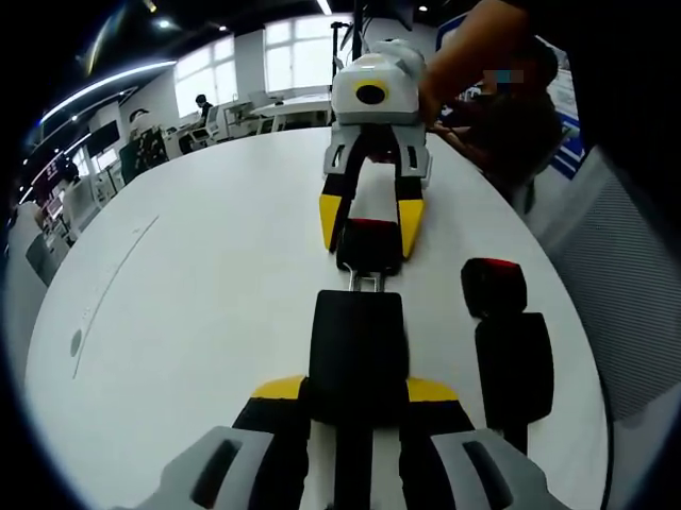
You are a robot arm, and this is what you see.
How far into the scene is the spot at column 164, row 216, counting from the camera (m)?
0.270
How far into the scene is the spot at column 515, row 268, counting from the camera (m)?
0.148
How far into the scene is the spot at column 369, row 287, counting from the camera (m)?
0.175
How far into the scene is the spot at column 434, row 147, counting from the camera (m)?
0.443
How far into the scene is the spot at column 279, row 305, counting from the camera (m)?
0.165
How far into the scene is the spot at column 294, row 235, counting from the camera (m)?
0.219
